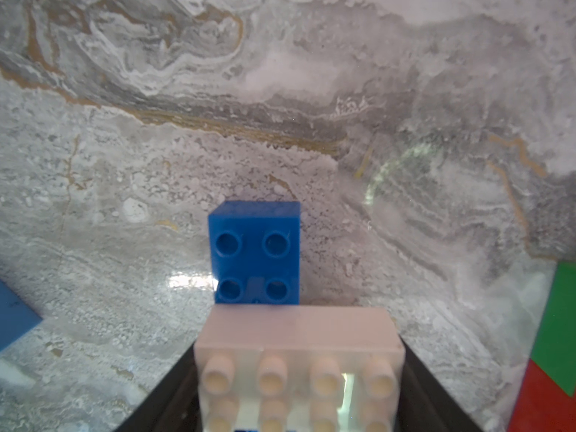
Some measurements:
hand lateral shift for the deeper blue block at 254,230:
0.015m to the left
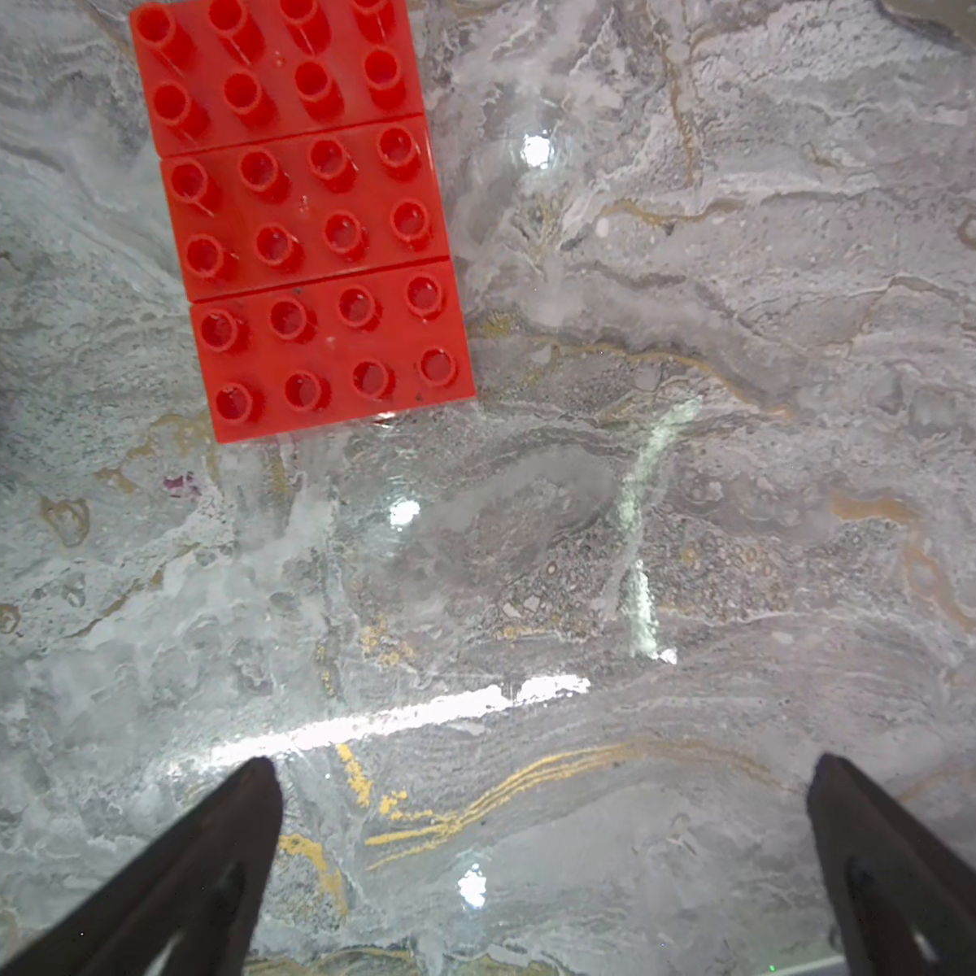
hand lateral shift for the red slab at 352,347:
0.047m to the left
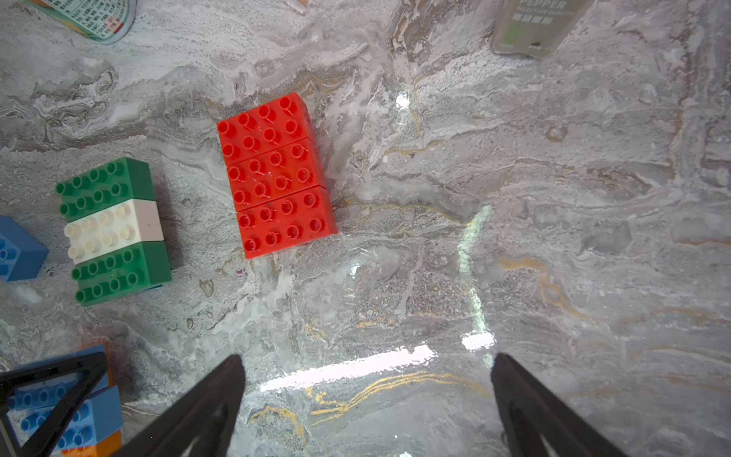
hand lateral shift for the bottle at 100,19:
0.240m to the left
